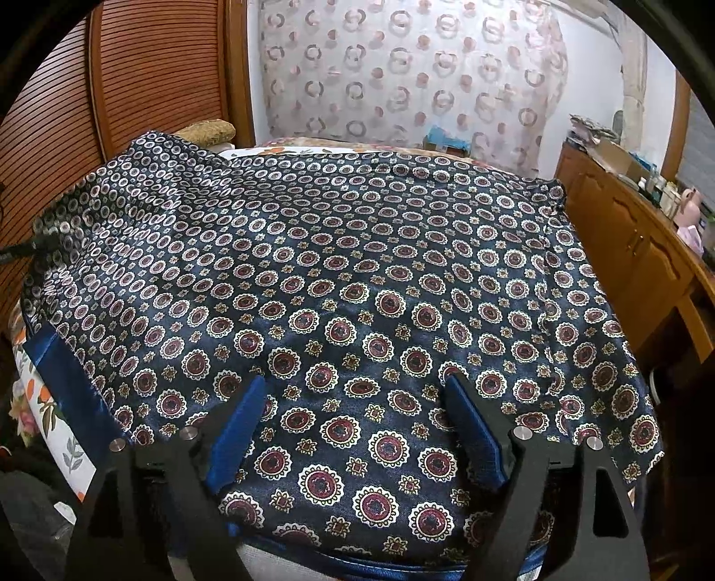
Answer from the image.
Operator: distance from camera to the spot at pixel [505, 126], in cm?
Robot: 141
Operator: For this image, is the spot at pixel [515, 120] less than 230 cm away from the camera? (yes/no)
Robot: yes
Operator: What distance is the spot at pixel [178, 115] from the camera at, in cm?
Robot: 69
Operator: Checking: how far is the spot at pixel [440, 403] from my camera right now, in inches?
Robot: 4
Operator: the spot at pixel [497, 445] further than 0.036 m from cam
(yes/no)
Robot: yes
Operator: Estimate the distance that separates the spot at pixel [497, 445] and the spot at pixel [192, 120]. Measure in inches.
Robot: 49
